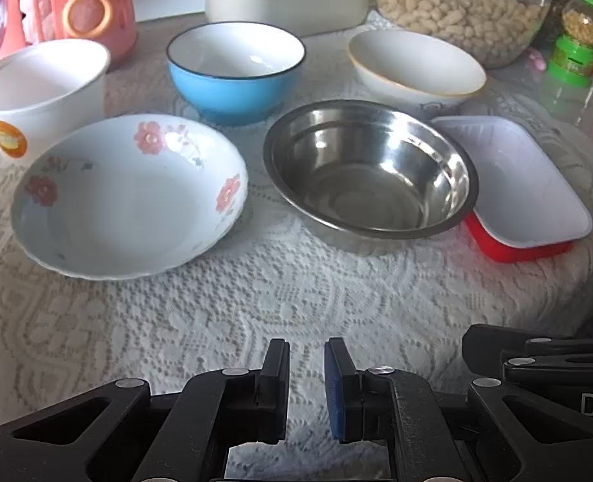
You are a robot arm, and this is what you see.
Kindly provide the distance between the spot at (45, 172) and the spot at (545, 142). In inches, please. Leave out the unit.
21.1
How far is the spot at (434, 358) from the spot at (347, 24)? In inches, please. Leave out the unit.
21.2
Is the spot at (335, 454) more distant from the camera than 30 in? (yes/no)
no
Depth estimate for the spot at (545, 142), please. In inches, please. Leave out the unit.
20.5
